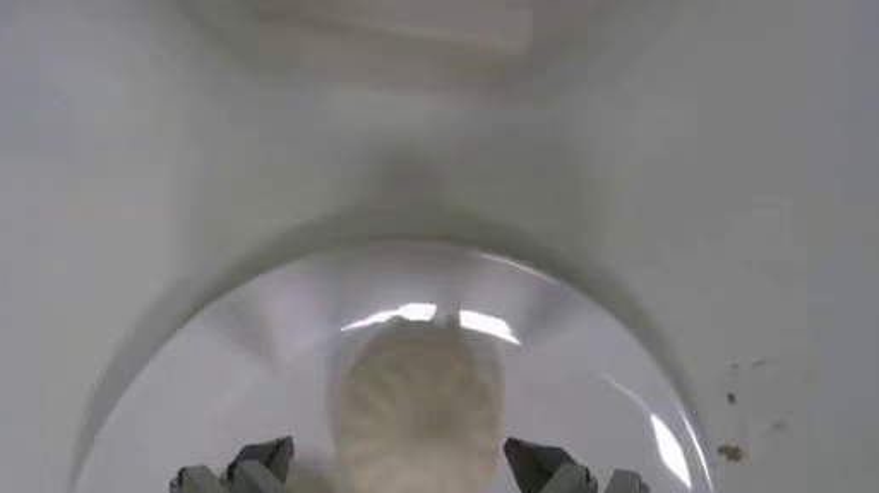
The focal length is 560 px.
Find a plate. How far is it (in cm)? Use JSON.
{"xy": [268, 370], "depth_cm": 25.9}
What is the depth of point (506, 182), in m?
0.29
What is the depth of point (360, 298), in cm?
26.1
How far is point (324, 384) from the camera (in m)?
0.27
